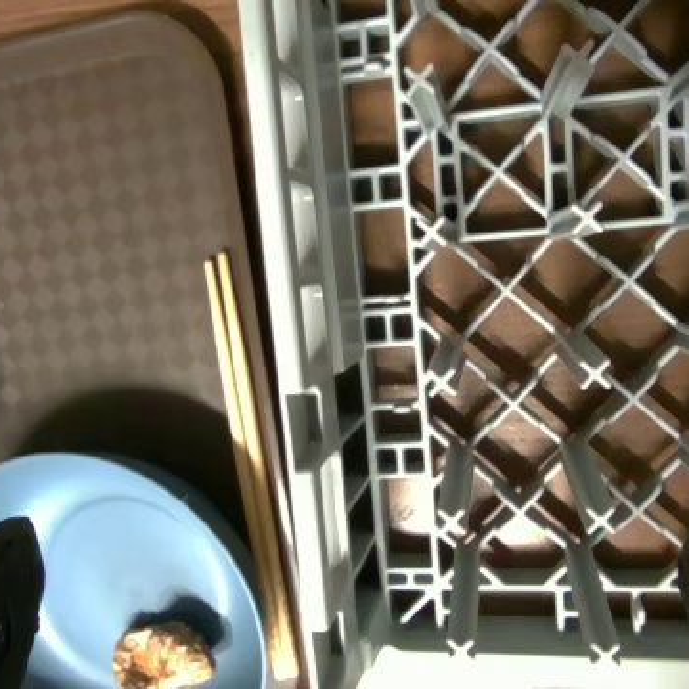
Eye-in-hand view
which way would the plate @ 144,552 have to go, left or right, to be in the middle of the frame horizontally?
right
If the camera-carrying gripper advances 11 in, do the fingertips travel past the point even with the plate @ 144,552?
yes
